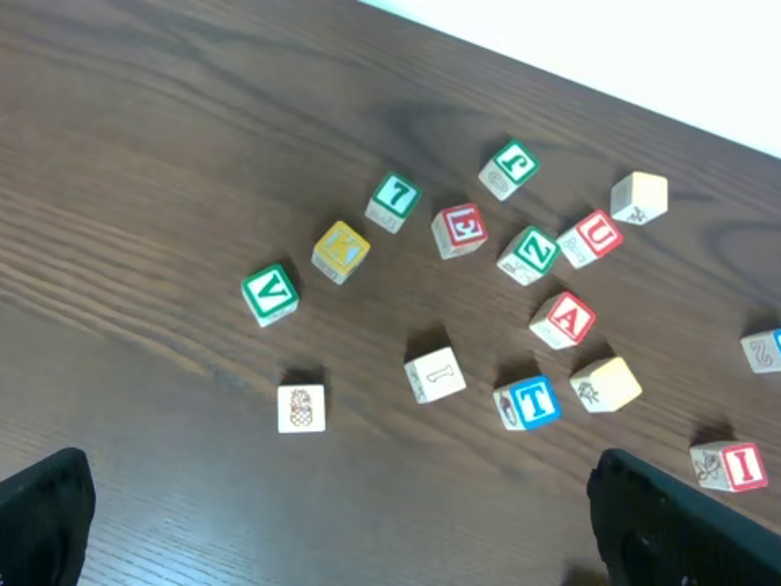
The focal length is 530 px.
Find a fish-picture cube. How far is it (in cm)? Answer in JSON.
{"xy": [396, 196], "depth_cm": 39.4}
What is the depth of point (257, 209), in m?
0.411
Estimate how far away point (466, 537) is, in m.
0.369
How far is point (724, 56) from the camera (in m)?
0.410
